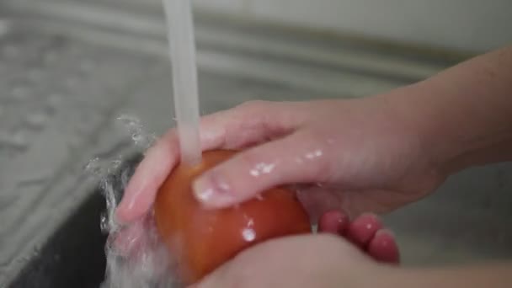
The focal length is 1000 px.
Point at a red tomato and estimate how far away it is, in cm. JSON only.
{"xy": [219, 226], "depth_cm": 45.7}
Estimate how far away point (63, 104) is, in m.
0.66
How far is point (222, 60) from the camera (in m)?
0.68
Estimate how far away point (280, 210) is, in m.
0.47
